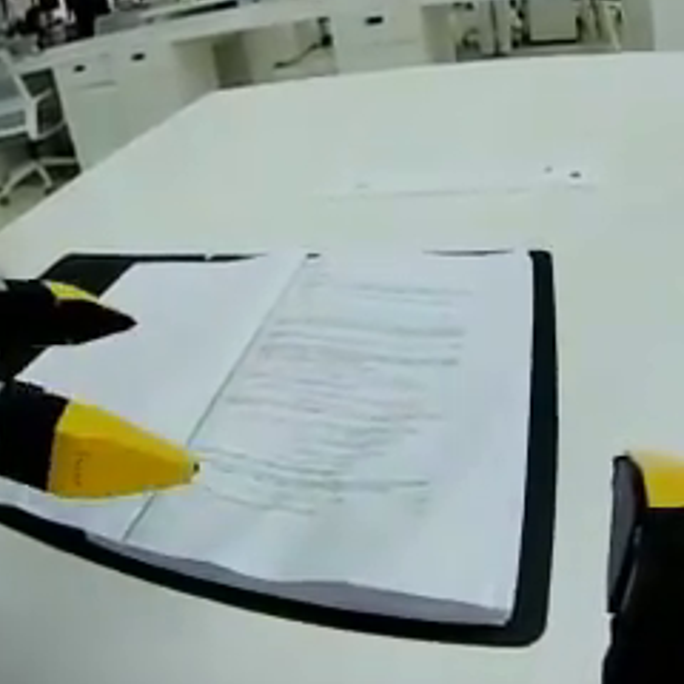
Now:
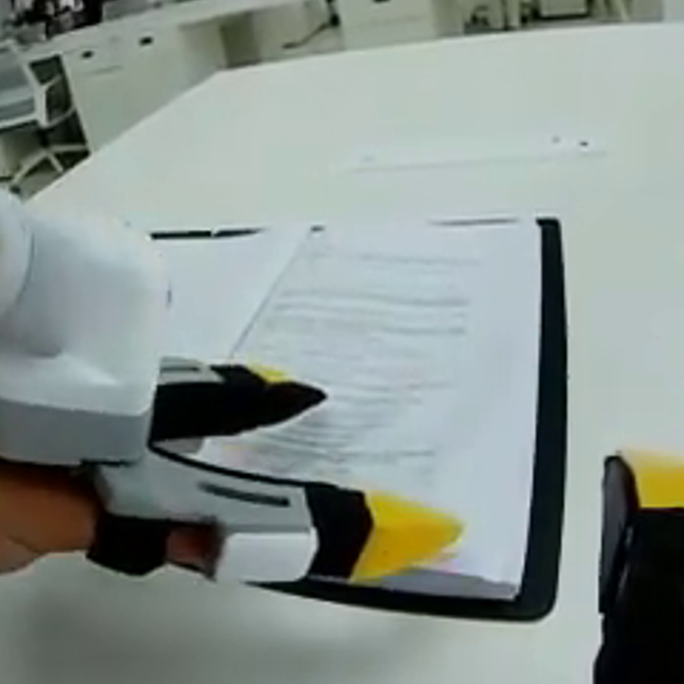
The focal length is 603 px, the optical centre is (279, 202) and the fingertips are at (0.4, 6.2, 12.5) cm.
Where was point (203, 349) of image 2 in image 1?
[199, 375]
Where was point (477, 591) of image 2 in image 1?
[468, 617]
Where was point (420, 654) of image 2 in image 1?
[412, 675]
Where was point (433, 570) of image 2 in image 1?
[425, 596]
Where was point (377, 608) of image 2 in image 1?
[369, 633]
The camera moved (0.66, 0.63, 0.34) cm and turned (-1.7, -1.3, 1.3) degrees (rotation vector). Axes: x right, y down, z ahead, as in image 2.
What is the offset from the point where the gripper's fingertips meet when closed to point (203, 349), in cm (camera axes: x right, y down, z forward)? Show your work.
Same point in image 1: (199, 375)
Lens distortion: too large to triangulate
Estimated depth: about 38.2 cm
Right of the camera: about -4.9 cm
Down from the camera: about 9.5 cm
From the fingertips = (right, down, depth) - fingertips = (-4.9, 9.5, 38.2) - (0.4, 6.2, 12.5) = (-5.3, 3.3, 25.7) cm
Is that point where the fingertips would close? no
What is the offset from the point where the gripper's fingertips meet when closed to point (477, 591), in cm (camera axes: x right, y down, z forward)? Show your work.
Same point in image 1: (468, 617)
Lens distortion: too large to triangulate
Estimated depth: about 19.1 cm
Right of the camera: about 7.7 cm
Down from the camera: about 15.2 cm
From the fingertips = (right, down, depth) - fingertips = (7.7, 15.2, 19.1) - (0.4, 6.2, 12.5) = (7.3, 9.0, 6.6) cm
Is that point where the fingertips would close? no
